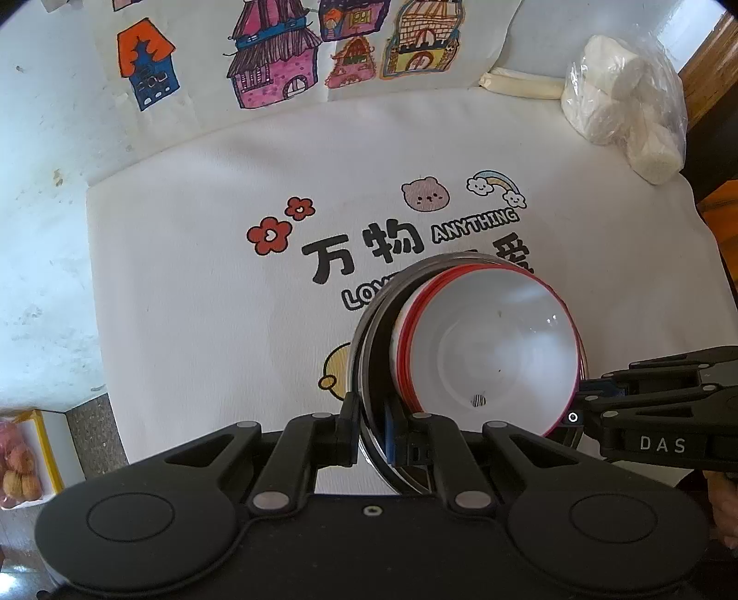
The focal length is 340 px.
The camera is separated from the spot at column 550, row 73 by 0.337 m.
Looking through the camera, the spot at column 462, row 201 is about 0.275 m away.
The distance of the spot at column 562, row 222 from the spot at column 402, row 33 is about 0.237 m.
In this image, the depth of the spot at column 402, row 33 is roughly 0.240 m.
